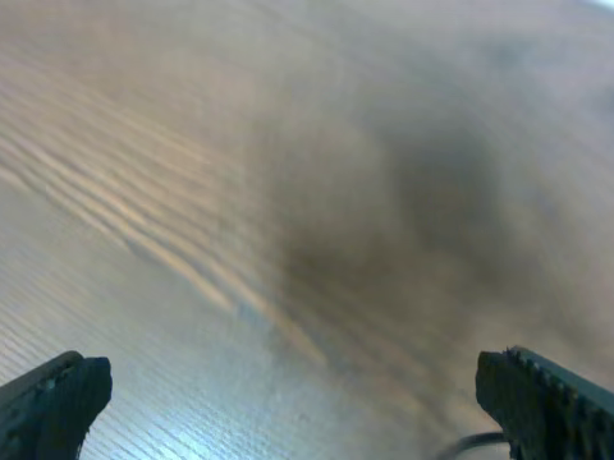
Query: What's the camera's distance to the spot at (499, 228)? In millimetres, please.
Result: About 266 millimetres from the camera.
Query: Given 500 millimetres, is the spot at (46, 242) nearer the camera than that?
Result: yes
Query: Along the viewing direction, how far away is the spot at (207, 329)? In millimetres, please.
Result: 241 millimetres.
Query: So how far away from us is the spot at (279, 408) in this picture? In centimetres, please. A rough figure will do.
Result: It's about 23 centimetres away.
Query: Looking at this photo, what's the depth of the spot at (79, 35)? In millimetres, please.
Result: I'd say 310 millimetres.
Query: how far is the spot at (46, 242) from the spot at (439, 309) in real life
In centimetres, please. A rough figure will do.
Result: About 25 centimetres.
